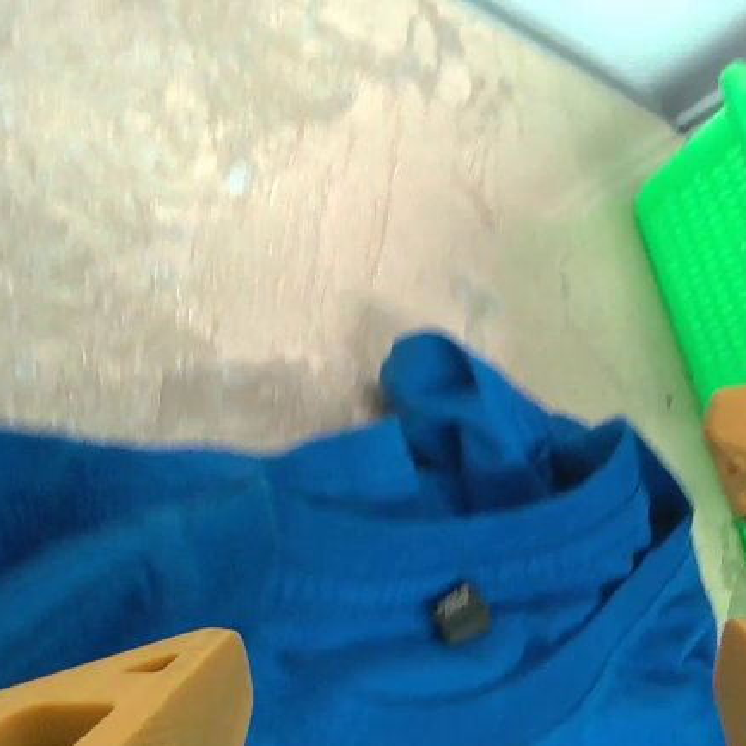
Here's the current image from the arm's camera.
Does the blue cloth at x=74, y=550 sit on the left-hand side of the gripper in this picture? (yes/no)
Yes.
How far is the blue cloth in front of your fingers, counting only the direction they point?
About 35 mm.
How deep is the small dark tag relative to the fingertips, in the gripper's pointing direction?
About 71 mm.
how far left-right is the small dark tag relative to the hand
Left by 4 mm.
